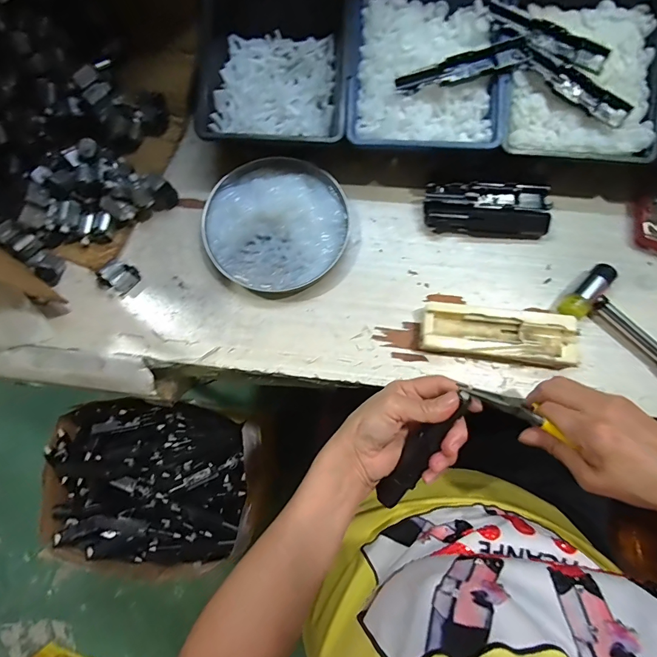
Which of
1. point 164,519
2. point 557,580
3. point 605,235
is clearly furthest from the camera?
point 164,519

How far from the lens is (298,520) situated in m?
0.298

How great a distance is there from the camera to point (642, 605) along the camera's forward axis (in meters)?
0.220

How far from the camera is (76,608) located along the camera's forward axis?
918 mm

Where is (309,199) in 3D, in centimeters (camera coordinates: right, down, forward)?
(-2.0, -12.9, 38.5)

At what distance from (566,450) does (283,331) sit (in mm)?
253

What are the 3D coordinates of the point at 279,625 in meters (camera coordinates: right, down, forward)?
(-0.035, 0.210, 0.272)

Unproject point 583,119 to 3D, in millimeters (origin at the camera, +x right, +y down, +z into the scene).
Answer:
(238, -195, 365)

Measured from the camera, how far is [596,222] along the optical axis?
1.300 feet

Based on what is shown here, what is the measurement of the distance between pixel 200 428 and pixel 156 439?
7.1 centimetres

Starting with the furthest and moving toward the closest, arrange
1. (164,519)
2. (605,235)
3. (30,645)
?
(30,645), (164,519), (605,235)

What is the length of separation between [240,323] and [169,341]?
7.1cm

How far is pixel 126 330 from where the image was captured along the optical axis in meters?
0.380

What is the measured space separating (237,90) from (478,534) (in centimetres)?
46.3

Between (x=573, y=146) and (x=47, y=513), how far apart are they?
0.841 metres

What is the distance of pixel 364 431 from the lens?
0.303m

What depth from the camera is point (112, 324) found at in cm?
38.2

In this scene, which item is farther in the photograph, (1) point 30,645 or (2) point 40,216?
(1) point 30,645

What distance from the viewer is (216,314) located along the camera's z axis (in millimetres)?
383

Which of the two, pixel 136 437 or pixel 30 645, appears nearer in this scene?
pixel 136 437

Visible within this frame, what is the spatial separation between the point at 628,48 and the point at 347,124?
27.1cm

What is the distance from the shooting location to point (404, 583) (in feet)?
0.766
